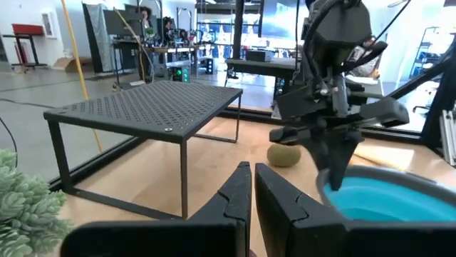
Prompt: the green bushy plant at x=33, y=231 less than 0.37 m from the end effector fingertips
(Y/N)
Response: Y

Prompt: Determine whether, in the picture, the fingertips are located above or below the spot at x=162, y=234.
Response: above

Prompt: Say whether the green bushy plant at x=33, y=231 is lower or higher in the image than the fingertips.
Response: lower

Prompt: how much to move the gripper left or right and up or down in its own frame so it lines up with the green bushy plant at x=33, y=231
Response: left 0.175 m / down 0.089 m

